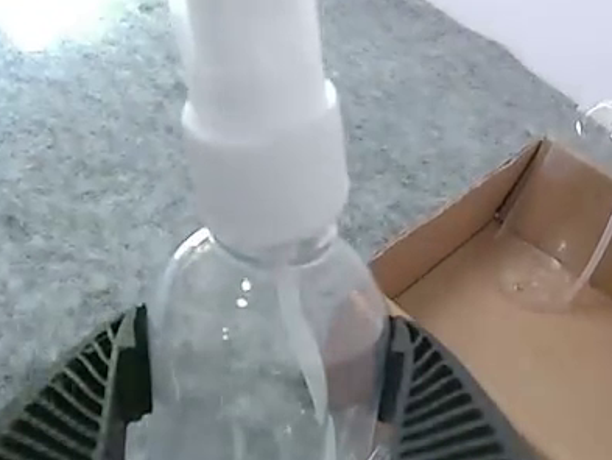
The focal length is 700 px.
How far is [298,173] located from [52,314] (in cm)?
18.6

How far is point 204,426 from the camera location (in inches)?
4.63

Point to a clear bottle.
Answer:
(257, 345)

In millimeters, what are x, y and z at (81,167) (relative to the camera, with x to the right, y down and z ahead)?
(-100, -28, 308)

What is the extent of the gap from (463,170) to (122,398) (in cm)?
32.5

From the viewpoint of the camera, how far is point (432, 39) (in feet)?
1.67

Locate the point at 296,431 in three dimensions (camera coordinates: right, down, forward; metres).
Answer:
(-0.002, 0.033, 0.117)

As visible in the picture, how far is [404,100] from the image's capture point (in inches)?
17.24

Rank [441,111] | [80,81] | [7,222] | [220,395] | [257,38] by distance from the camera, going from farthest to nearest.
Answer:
[441,111], [80,81], [7,222], [220,395], [257,38]

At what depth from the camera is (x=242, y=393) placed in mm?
113

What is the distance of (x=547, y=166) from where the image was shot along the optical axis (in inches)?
13.50

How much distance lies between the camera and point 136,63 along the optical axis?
0.37 meters

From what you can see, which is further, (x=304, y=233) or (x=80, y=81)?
(x=80, y=81)

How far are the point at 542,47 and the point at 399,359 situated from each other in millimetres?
460

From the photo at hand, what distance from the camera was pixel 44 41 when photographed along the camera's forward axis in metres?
0.36

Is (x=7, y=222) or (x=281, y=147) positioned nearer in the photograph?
(x=281, y=147)

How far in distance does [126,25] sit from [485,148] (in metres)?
0.23

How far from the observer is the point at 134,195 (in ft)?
1.00
